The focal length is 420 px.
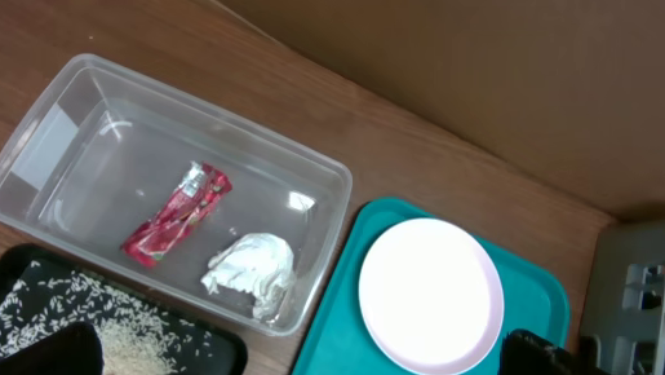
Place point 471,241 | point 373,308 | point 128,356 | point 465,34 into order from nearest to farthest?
point 128,356, point 465,34, point 373,308, point 471,241

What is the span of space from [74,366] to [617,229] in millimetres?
695

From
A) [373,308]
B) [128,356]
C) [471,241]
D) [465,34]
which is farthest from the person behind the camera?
[471,241]

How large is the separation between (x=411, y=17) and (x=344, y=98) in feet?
0.502

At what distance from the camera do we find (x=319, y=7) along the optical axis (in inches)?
20.21

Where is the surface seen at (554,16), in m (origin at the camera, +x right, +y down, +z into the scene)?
(0.206, -0.159, 0.407)

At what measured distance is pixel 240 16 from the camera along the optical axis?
1.917 feet

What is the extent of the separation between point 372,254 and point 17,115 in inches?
18.14

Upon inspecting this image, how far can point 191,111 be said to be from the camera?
45.4cm

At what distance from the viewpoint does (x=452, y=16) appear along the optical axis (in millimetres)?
453

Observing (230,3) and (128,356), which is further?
(230,3)

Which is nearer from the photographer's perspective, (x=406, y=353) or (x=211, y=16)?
(x=406, y=353)

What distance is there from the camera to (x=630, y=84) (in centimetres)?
43.7

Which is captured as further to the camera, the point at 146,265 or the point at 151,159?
the point at 151,159

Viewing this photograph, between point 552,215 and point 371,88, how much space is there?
31.7cm

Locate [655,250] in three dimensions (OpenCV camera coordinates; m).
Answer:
(0.397, 0.078, 0.540)

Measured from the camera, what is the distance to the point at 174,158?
1.655 feet

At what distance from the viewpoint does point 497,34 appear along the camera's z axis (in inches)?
17.68

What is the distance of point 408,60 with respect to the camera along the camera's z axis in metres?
0.531

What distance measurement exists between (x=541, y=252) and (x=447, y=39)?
1.064 ft

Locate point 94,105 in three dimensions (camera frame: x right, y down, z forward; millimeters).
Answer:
(-278, -96, 472)

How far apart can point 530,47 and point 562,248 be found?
30.6cm

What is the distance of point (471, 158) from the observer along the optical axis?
618mm
